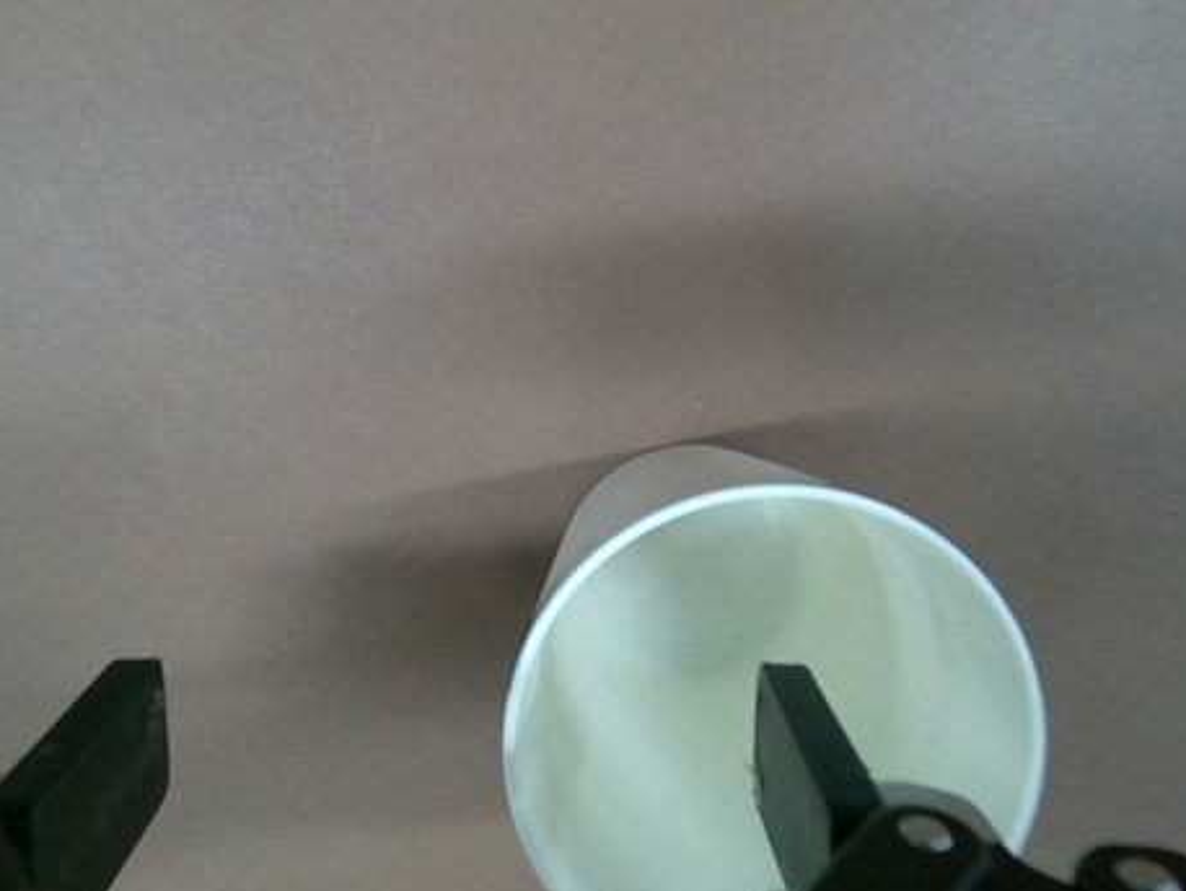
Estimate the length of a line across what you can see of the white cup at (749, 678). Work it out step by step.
Physical span ~ 7.4 cm
Edge pixels: (505, 760), (998, 595)
Apparent span = sqrt((998 - 505)**2 + (760 - 595)**2) = 520 px
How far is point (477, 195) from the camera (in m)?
0.22
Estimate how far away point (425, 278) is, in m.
0.22
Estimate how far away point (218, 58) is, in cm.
21.5
